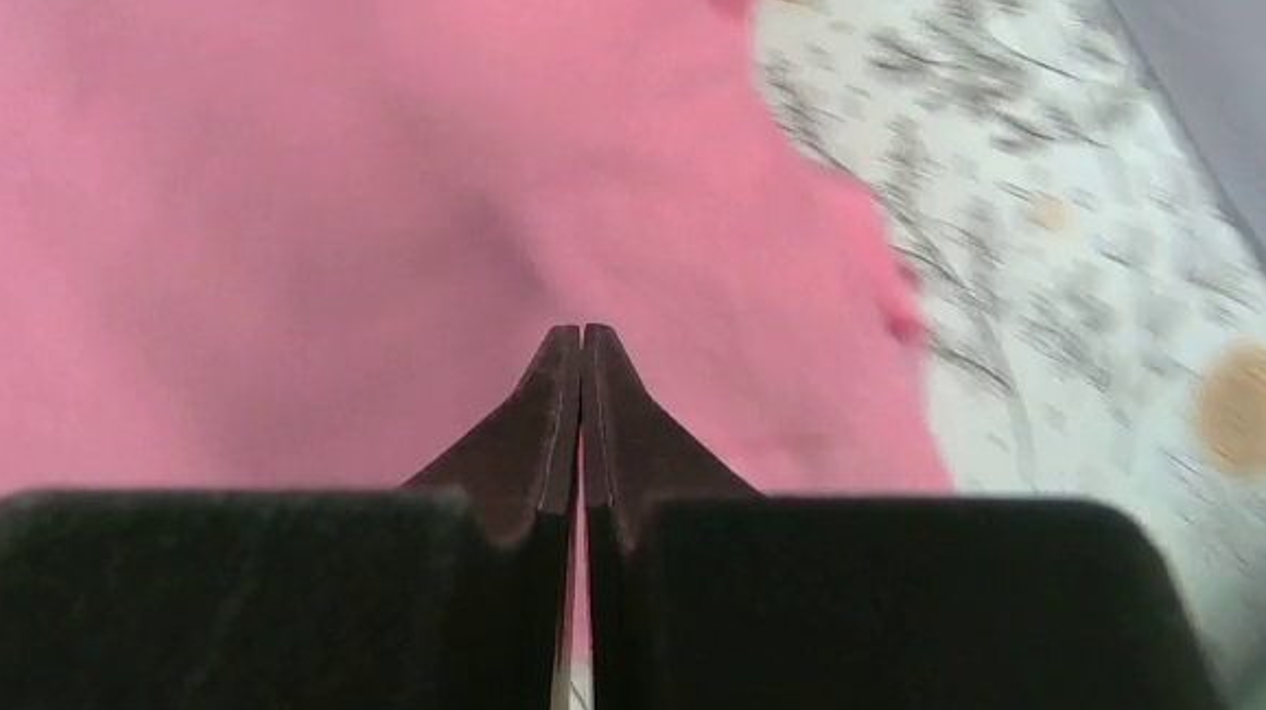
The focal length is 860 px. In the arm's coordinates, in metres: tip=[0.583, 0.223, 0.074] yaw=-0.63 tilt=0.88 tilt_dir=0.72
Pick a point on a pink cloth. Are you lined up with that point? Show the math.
Pink cloth: pixel (320, 25)
Where the gripper would land if lowered straight down: (534, 319)
Offset right in the picture ≈ -0.047 m
Offset up in the picture ≈ 0.064 m
Picture right, in the arm's axes = (cos(yaw), sin(yaw)) = (cos(-0.63), sin(-0.63)) = (0.808, -0.589)
Picture up, in the arm's axes = (-sin(yaw), cos(yaw)) = (0.589, 0.808)
Move = offset right × picture right + offset up × picture up = -0.047 × (0.808, -0.589) + 0.064 × (0.589, 0.808) = (0.000, 0.079) m
New position = tip + move = (0.583, 0.223) + (0.000, 0.079) = (0.583, 0.302) m
Distance to move = √(0.000² + 0.079²) = 0.079 m
Lined up (within 0.02 m)? 0.079 ≥ 0.02, so no
